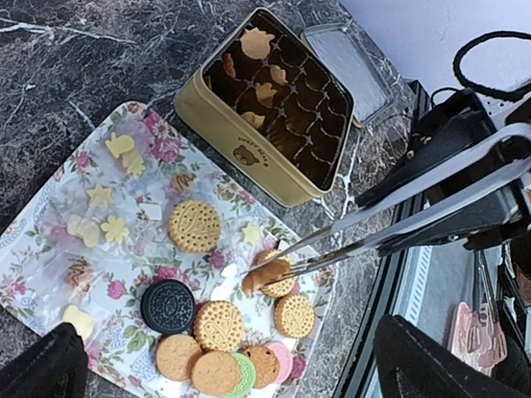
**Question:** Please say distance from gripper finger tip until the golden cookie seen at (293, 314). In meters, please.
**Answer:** 0.267 meters.

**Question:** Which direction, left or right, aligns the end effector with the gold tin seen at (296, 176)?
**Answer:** Right.

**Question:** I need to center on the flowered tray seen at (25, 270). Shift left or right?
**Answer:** Left.

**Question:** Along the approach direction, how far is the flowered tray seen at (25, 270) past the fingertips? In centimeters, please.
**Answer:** 11.0 centimeters.

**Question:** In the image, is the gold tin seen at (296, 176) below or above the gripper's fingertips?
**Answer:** Above.

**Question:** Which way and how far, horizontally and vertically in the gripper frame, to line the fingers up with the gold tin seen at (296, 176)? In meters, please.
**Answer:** Right 0.068 meters, down 0.074 meters.

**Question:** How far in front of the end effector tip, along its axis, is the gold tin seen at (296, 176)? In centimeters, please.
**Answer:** 24.7 centimeters.

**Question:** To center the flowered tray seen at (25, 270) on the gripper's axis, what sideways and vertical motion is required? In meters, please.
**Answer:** Left 0.149 meters, down 0.083 meters.

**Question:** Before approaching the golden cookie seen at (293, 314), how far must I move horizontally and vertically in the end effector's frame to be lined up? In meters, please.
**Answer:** Right 0.066 meters, down 0.191 meters.

